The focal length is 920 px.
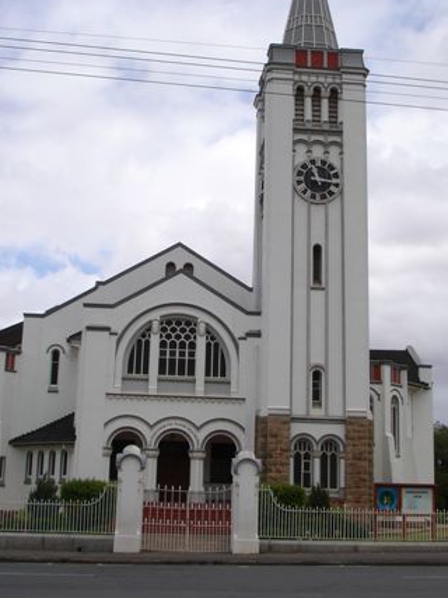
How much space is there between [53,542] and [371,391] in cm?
2319

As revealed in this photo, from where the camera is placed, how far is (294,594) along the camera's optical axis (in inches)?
633

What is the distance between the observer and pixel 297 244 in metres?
39.8

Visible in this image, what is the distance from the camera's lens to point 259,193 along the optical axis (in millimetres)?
43457

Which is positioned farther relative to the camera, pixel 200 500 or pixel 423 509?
pixel 200 500

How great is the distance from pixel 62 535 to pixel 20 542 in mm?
1113

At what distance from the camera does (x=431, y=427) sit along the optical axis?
50026 mm

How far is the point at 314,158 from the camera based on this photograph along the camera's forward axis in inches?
1601

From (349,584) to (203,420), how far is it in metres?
21.1

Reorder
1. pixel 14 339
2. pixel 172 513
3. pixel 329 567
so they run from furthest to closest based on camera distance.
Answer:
pixel 14 339 > pixel 172 513 > pixel 329 567

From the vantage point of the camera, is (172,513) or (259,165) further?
(259,165)

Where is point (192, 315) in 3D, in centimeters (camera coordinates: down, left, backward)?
(72, 137, -3979)

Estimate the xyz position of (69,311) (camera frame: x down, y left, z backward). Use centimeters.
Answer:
(60, 745, -4418)

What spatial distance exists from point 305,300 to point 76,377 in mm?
11934

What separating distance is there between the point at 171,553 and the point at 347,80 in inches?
972

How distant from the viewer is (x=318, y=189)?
40479mm

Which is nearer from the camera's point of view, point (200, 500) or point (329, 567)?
point (329, 567)

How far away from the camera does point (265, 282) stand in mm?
39795

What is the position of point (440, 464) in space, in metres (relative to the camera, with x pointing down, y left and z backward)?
(14.33, -18.78, -80.34)

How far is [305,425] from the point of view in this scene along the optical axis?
126 ft

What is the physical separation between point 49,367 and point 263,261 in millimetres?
11692

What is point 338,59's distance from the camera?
41.7 metres

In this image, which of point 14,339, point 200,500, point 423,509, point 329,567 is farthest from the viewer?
point 14,339
